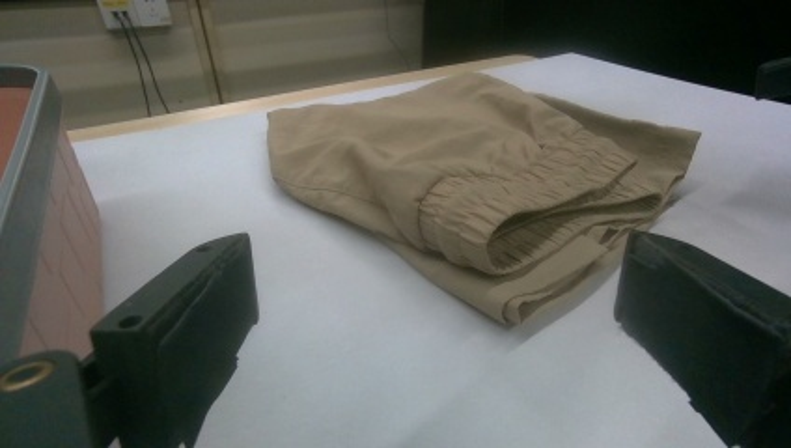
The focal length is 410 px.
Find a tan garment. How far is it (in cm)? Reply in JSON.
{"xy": [500, 182], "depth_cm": 23.1}
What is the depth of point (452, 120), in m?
0.316
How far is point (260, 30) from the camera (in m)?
1.393
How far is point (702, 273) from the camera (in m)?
0.070
